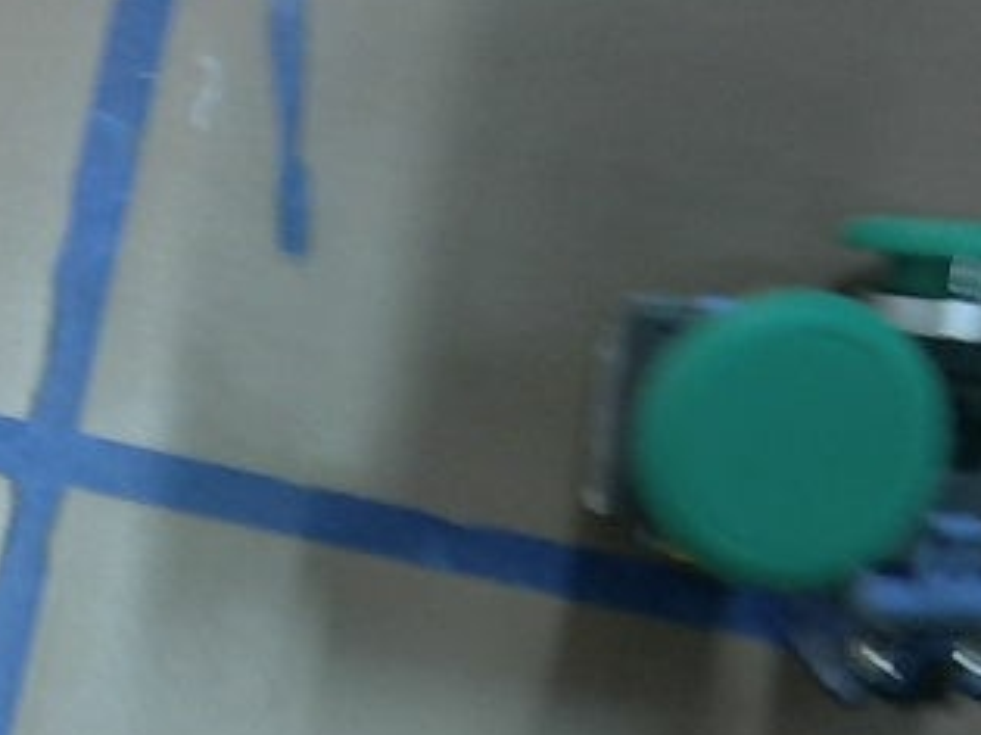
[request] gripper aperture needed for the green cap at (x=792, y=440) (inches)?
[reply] 1.6 inches.
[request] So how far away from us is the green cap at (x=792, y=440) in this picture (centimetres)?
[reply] 18.1 centimetres.
